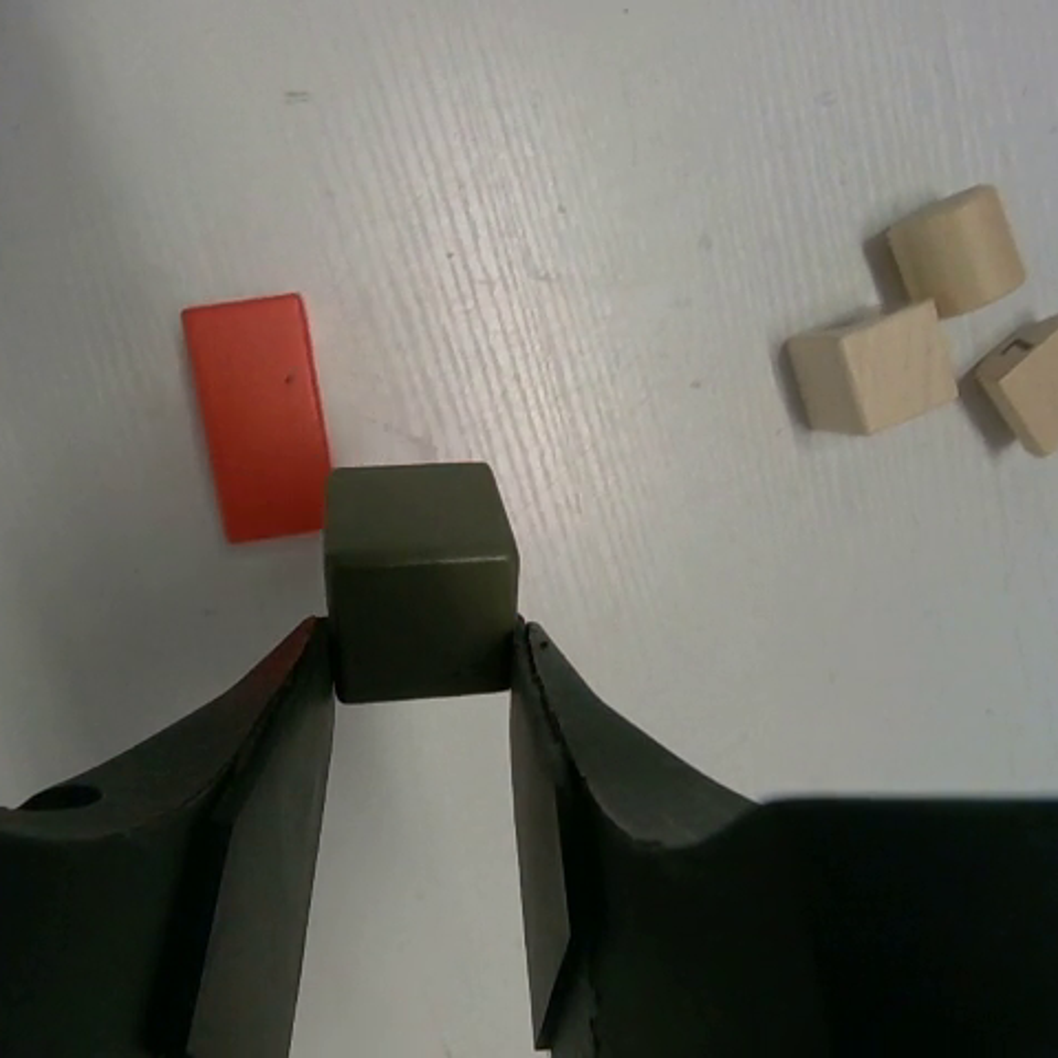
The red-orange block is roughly 29 mm across.
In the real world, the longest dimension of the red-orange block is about 58 mm.
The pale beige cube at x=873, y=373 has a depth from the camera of 234 mm.
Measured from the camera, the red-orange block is 211 mm away.
